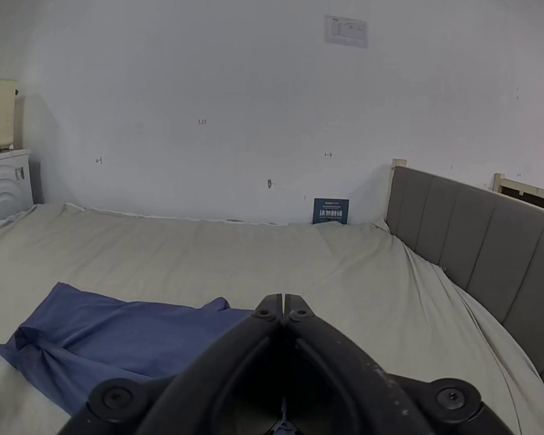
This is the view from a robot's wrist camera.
Q1. Which is nearest the camera out of point [343, 379] and point [133, 208]?
A1. Point [343, 379]

Q2. Between point [110, 285] and point [488, 142], which is nearer the lens?
A2. Point [110, 285]

Q3. Point [291, 82] further away than point [211, 207]?
A3. Nope

Q4. In this picture, how far from the camera is point [87, 91]?
A4. 39.5 in

